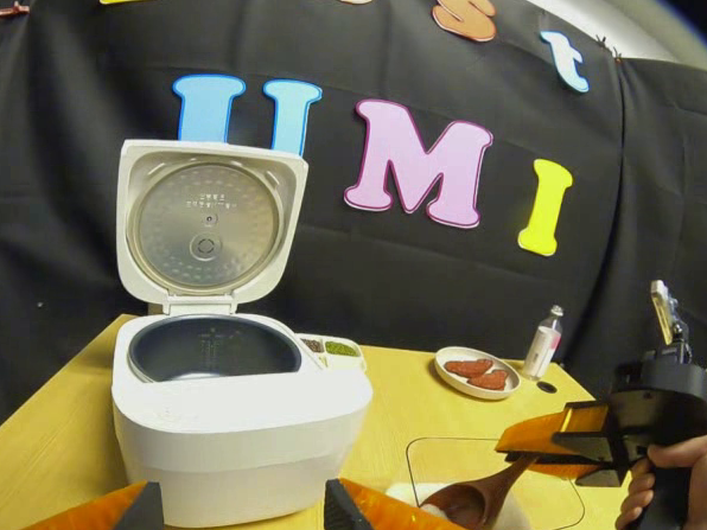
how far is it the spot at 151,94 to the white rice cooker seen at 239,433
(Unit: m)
I'd say 0.835 meters.
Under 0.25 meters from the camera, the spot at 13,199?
No.
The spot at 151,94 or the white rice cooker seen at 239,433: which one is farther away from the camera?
The spot at 151,94, it's more distant.
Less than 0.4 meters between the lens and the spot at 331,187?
No.
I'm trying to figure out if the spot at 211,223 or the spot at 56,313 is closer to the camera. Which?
Going with the spot at 211,223.
